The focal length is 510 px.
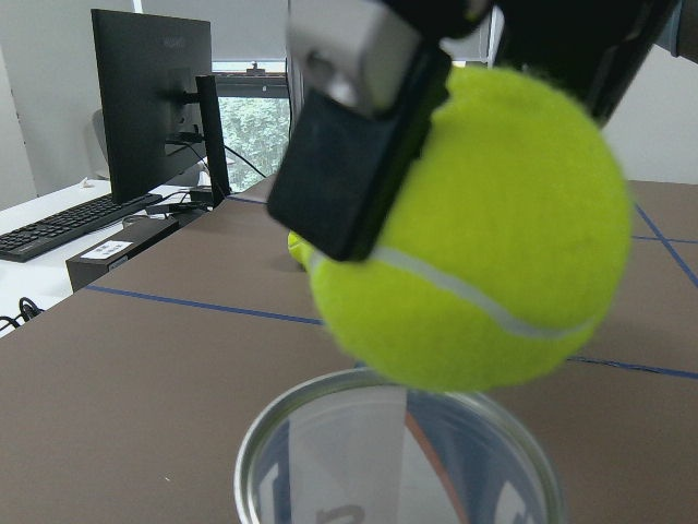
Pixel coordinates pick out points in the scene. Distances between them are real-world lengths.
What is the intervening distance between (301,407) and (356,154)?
0.279ft

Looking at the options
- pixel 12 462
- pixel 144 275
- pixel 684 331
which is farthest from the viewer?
pixel 144 275

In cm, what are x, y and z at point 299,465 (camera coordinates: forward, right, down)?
(14.7, -1.4, 5.8)

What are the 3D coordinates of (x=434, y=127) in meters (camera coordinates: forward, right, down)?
(0.107, 0.018, -0.029)

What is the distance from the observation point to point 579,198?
0.359ft

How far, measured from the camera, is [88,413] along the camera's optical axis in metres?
0.45

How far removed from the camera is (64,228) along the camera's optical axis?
1.11 meters

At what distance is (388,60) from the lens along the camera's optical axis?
0.09 m

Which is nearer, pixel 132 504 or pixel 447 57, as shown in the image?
pixel 447 57

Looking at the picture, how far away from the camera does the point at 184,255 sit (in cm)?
77.6

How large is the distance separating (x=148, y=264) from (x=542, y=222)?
72.3cm

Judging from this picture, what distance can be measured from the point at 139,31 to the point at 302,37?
0.96 metres

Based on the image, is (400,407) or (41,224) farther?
(41,224)

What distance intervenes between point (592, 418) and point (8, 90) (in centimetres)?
220.1

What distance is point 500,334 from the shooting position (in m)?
0.12

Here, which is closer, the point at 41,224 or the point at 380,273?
the point at 380,273

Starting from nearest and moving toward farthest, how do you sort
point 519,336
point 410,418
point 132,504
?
point 519,336 → point 410,418 → point 132,504

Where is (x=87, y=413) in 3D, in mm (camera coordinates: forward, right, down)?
(454, -235, 134)

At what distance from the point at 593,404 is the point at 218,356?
37.1 centimetres

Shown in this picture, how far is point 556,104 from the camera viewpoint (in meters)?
0.12

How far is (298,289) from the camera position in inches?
26.52

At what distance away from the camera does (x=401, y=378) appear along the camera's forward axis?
0.13 m

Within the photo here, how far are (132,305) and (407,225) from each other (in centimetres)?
60.5
